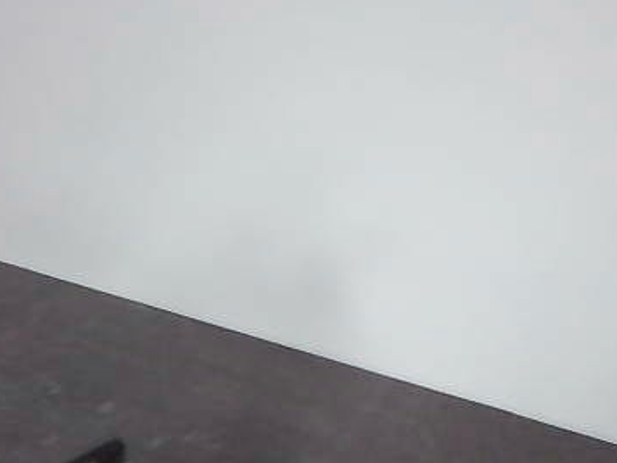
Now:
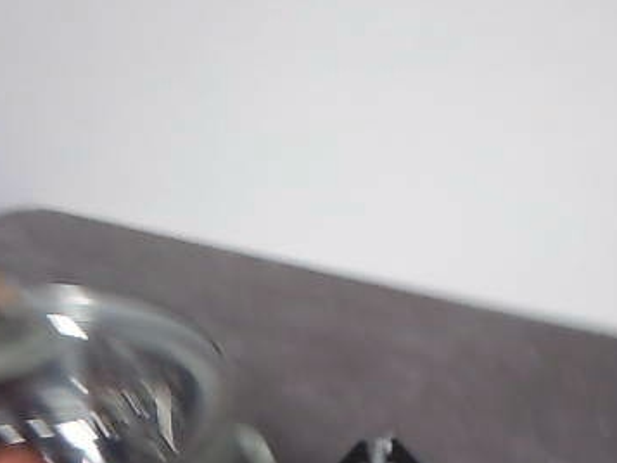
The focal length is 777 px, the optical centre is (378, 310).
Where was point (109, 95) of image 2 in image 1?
[18, 151]
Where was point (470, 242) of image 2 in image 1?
[377, 324]
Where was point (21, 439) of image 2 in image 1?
out of view
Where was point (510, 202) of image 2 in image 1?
[414, 295]
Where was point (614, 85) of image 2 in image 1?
[510, 209]
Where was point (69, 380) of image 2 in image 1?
out of view
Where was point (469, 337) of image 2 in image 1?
[373, 421]
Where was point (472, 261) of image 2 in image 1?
[378, 340]
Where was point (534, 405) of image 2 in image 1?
out of view
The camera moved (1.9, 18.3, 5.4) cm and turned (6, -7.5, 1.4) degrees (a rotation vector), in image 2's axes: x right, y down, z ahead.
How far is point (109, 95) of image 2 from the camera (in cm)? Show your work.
Same point in image 1: (18, 151)
Lens distortion: small
Corrected for the turn = (18, 151) rotated by (-6, 7.5, -1.4) degrees = (137, 247)
Shift in y = 247 - 95 = 152 px
Pixels from centre = 247 - 310 = -63 px
Depth = (focal length * move down - pixels from centre * move ahead) / shift = (777 * 18.3 - (-63) * 5.4) / 152 = (14219.1 - (-340.2)) / 152 = 14559.3 / 152 = 95.8 cm
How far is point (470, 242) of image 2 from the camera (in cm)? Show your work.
Same point in image 1: (377, 324)
Lens distortion: small
Corrected for the turn = (377, 324) rotated by (-6, 7.5, -1.4) degrees = (481, 405)
Shift in y = 405 - 242 = 163 px
Pixels from centre = 405 - 310 = 95 px
Depth = (focal length * move down - pixels from centre * move ahead) / shift = (777 * 18.3 - 95 * 5.4) / 163 = (14219.1 - 513) / 163 = 13706.1 / 163 = 84.1 cm
